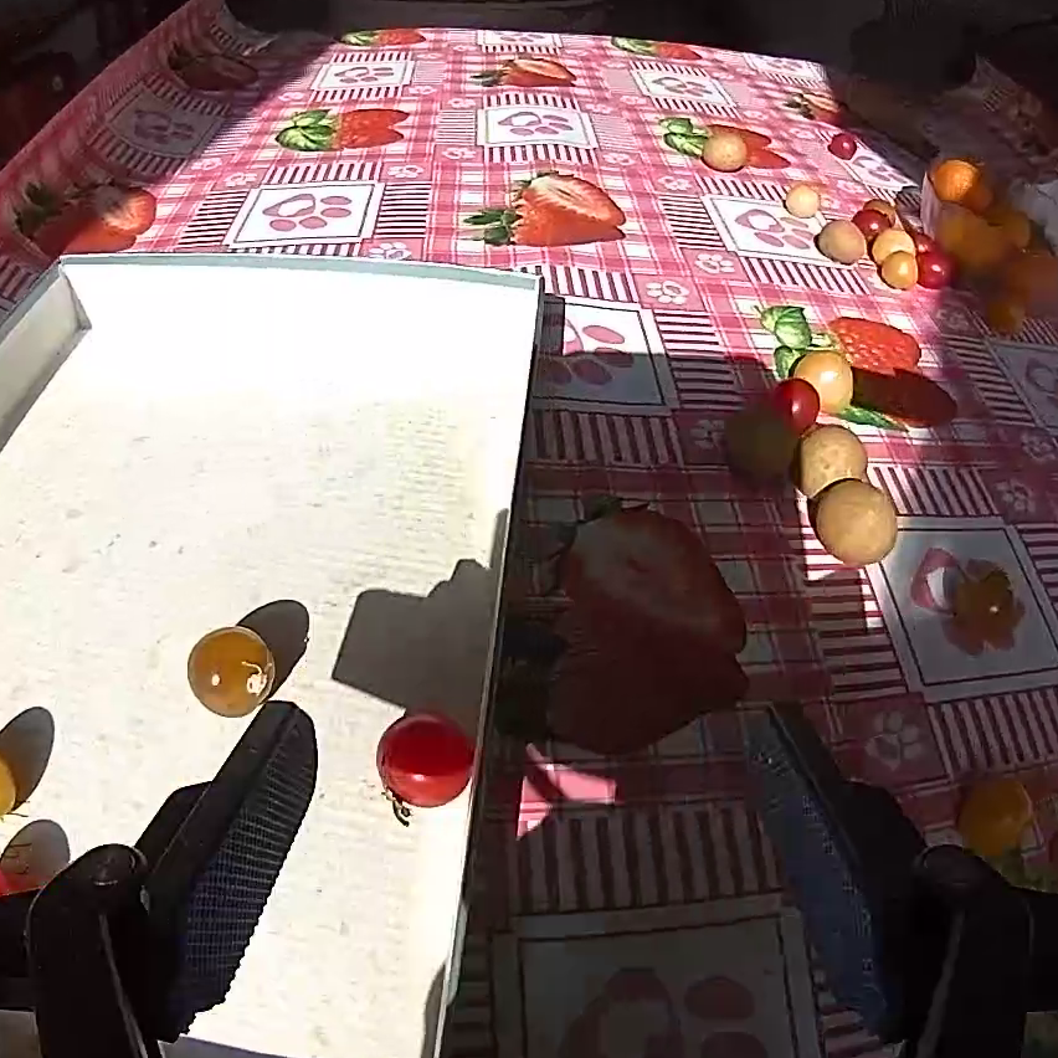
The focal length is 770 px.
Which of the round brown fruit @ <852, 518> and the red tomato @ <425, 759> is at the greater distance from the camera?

round brown fruit

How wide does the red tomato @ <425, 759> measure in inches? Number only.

0.9

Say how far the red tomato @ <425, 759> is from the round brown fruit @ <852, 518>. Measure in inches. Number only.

5.8

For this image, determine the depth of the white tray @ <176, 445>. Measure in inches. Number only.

9.6

